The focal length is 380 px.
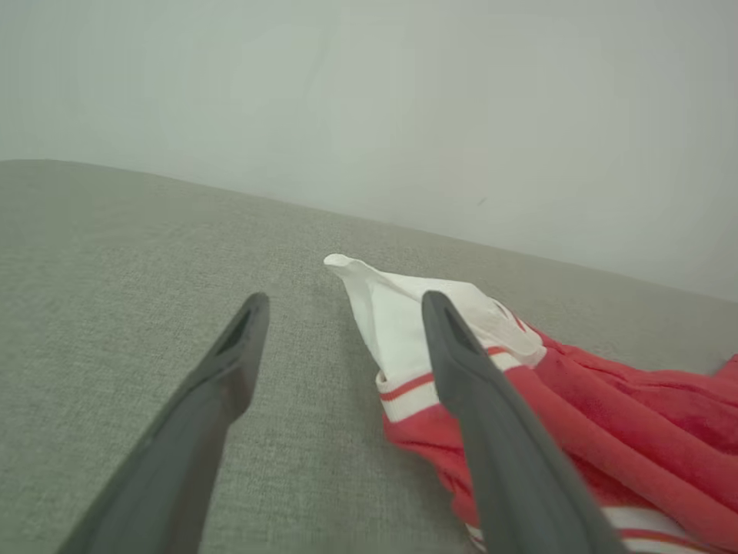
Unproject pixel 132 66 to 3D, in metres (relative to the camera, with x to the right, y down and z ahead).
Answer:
(-0.291, -0.260, 0.438)

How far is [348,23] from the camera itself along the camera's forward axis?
0.43 metres

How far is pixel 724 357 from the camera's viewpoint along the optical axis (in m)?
0.33

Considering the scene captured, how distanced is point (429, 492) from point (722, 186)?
0.66m

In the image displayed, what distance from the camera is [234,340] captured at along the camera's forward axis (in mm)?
86

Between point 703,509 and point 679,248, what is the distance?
0.60 metres

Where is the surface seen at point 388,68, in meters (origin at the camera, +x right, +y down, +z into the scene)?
(0.023, -0.251, 0.459)

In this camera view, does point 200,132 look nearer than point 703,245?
Yes

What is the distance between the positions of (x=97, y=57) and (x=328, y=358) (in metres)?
0.50

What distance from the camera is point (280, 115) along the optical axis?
479 mm

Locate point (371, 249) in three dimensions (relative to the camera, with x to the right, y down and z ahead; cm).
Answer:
(0.2, -2.4, 32.5)

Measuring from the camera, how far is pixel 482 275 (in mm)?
338

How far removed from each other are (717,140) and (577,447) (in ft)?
1.96

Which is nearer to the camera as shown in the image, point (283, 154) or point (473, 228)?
point (283, 154)

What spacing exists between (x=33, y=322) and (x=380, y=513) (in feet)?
0.65

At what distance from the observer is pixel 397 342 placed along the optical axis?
17.3 centimetres

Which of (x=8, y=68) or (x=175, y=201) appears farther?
(x=8, y=68)

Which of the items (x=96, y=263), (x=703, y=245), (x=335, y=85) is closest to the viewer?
(x=96, y=263)

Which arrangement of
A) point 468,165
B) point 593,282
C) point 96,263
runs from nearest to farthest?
1. point 96,263
2. point 593,282
3. point 468,165

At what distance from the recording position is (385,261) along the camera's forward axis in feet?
1.02

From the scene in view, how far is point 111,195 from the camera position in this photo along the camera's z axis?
30.1cm

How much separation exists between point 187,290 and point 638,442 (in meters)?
0.25

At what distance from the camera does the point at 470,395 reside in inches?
3.05
